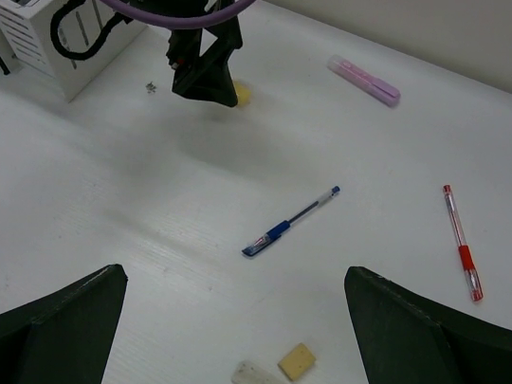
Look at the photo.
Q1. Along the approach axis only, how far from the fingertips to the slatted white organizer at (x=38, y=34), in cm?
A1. 34.7

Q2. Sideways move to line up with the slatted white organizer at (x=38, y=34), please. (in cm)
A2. left: 22.1

